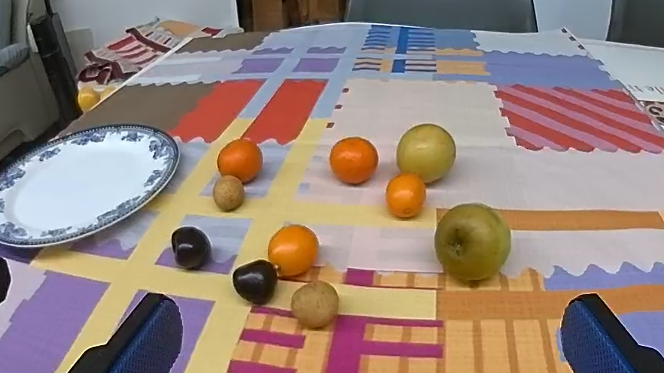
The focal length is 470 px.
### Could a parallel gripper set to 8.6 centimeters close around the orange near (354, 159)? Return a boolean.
true

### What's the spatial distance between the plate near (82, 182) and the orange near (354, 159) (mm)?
272 millimeters

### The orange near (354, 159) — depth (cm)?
37.7 centimeters

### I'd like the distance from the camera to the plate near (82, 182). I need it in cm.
39.4 centimeters

